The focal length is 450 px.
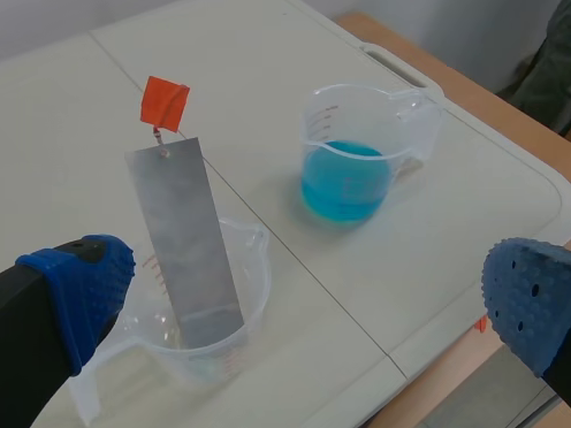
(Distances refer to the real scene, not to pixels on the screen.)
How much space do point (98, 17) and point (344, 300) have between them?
1.999ft

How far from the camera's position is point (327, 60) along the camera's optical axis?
0.547m

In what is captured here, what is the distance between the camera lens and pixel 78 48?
0.534 m

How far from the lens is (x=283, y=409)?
296 mm

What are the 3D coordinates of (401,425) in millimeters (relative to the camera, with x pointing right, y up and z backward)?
(128, -234, -492)

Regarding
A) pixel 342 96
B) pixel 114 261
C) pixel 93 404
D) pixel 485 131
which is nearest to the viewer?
pixel 114 261

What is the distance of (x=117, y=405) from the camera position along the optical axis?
0.290 meters

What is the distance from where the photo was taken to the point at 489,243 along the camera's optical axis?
39.0 centimetres

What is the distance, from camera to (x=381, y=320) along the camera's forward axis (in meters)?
0.339

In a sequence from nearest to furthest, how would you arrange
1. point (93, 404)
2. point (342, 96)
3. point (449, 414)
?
point (93, 404)
point (342, 96)
point (449, 414)

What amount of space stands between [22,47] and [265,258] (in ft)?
1.968

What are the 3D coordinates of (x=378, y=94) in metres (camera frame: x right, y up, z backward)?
(0.076, 0.098, -0.382)

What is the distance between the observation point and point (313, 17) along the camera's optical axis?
603 millimetres

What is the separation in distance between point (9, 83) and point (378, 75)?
16.17 inches

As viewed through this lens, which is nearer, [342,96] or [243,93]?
[342,96]

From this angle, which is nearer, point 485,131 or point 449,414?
point 485,131

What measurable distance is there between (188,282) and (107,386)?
9.4 cm

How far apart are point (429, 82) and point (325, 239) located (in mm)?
276

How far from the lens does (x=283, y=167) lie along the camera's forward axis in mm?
434

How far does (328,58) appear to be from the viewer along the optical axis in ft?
1.807

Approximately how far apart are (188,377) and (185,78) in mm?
338

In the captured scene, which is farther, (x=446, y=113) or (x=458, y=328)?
(x=446, y=113)

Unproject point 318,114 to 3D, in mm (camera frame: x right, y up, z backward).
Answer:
(27, 84, -389)
